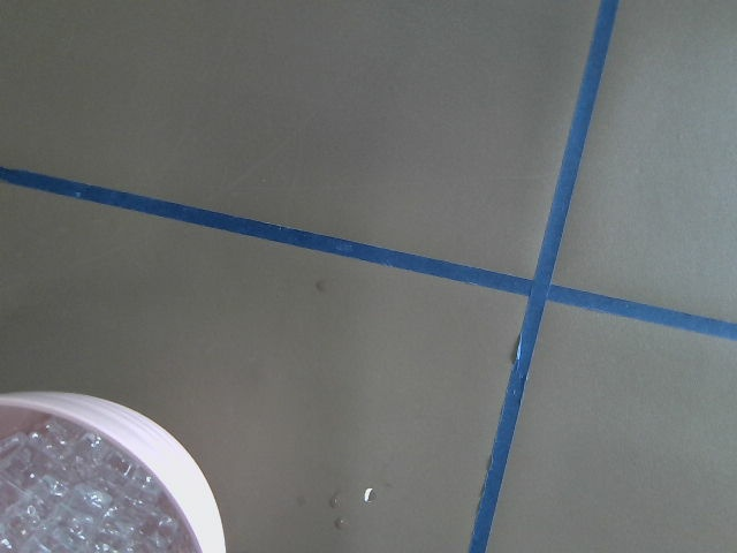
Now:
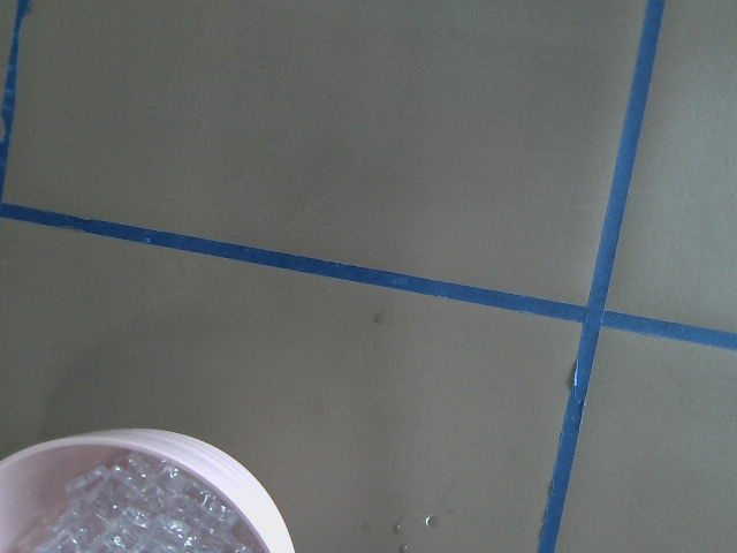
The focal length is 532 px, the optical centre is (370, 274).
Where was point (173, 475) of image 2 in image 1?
[95, 443]
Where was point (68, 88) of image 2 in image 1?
out of view
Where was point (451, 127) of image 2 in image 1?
[404, 88]
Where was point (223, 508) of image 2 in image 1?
[149, 479]
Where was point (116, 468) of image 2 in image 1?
[34, 434]
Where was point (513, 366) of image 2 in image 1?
[456, 339]
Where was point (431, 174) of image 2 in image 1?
[380, 137]
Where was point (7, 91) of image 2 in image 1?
out of view
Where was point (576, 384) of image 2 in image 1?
[519, 357]
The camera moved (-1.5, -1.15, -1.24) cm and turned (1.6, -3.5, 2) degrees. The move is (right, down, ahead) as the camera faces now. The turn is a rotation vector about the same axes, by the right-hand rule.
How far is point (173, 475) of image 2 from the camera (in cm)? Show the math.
In image 1: (95, 443)
Lens distortion: small
Without the rotation = (95, 443) rotated by (-1.6, 3.5, -2) degrees = (139, 463)
Shift in x = 139 - 173 = -34 px
Pixels from centre = 139 - 370 = -231 px
Depth = (focal length × move right - pixels from centre × move ahead) / shift = (532 × (-1.5) - (-231) × (-1.24)) / (-34) = (-798 - 286.44) / (-34) = -1084.44 / (-34) = 31.9 cm
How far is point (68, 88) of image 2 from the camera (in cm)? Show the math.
In image 1: out of view, so can't triangulate
Depth ≈ 35.3 cm
